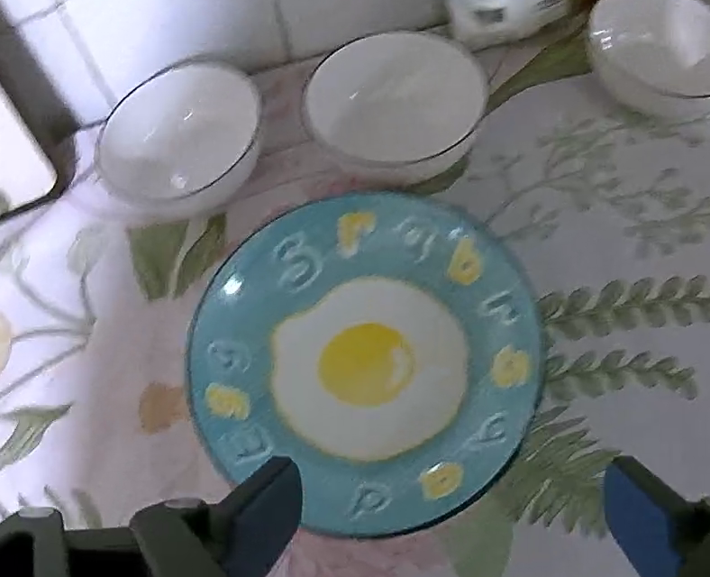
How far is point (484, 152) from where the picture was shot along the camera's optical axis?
1.462 ft

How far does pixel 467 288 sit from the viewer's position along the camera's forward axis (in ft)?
1.23

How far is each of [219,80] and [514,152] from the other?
0.678 ft

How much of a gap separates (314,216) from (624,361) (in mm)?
202

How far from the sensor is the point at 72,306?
1.429 feet

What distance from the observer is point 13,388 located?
416 millimetres

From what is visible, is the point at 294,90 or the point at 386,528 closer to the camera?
the point at 386,528

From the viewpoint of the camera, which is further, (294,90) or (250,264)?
(294,90)

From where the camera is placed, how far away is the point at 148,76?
0.48 meters

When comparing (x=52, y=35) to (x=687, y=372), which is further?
(x=52, y=35)

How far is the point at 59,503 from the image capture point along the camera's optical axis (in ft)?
1.24

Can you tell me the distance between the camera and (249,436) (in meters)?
0.35

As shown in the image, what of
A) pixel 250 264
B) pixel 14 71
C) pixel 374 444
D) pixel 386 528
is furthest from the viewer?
pixel 14 71

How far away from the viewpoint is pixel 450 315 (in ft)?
1.24

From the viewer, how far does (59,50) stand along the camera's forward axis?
43.1 cm

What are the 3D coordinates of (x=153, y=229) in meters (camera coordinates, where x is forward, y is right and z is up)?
(0.452, -0.140, 0.041)

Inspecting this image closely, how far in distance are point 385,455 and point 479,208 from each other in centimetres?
17.5

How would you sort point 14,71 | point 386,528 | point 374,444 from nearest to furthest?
point 386,528 → point 374,444 → point 14,71

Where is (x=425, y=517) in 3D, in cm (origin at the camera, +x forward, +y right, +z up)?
(31.8, 3.3, -11.3)

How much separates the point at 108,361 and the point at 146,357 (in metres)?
0.03

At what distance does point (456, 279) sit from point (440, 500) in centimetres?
12.5

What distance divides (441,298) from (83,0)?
0.31 meters

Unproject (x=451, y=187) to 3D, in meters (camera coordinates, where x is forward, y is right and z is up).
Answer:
(0.438, 0.063, 0.067)
